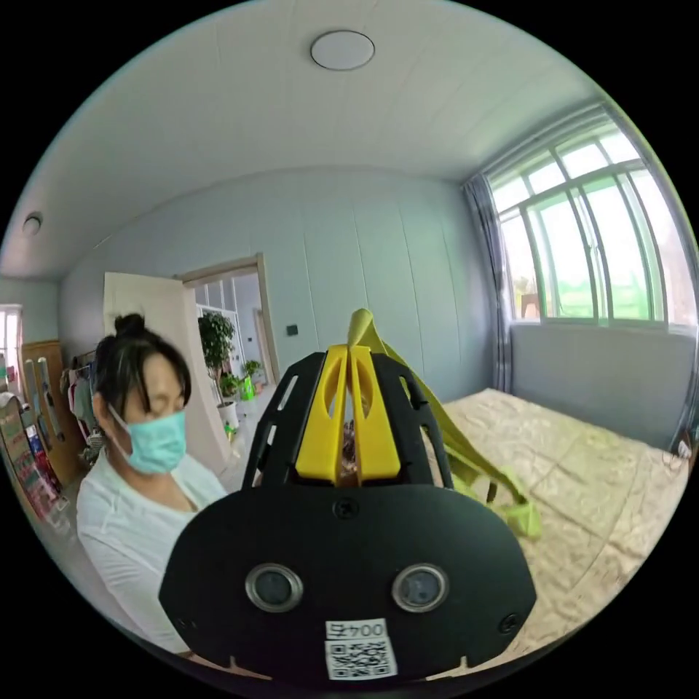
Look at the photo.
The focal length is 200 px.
Find how much deeper the spot at (397, 293) is than the spot at (479, 433) in this image. In feet, please. Return JSON.
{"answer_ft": 3.7}
What depth does the camera see the spot at (447, 226) at? In feet, please. Return JSON.
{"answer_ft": 7.3}
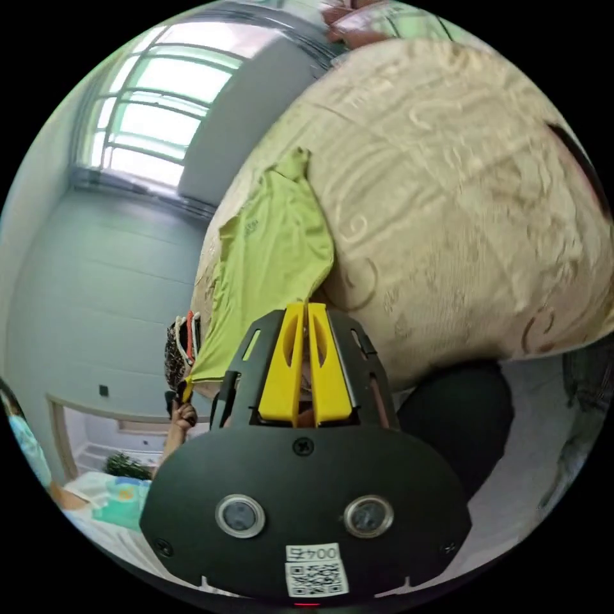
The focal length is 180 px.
Find how much deeper the spot at (323, 243) is than the spot at (432, 175) in this image. In feet, please. Return JSON.
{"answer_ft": 0.5}
What depth does the camera see the spot at (192, 338) at? In feet, please. Return JSON.
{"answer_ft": 3.3}
